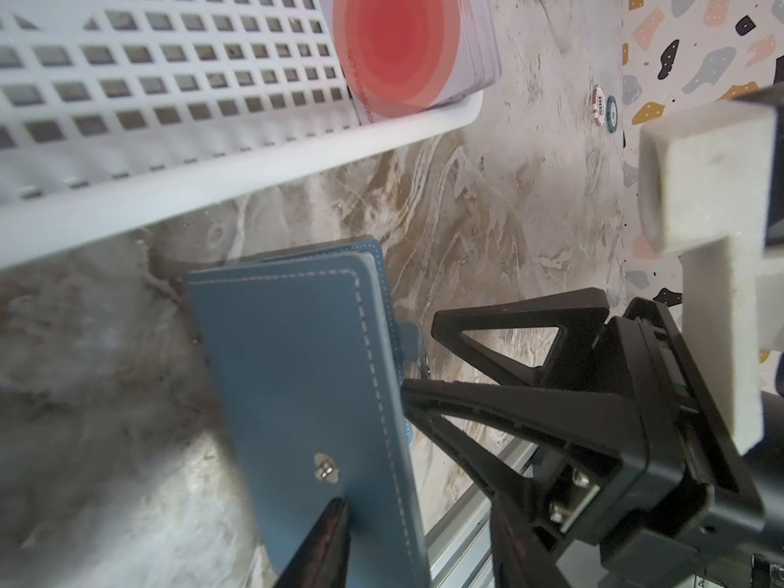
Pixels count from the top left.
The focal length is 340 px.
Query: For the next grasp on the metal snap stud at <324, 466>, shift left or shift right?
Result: left
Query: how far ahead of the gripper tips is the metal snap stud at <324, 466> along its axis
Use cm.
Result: 0.8
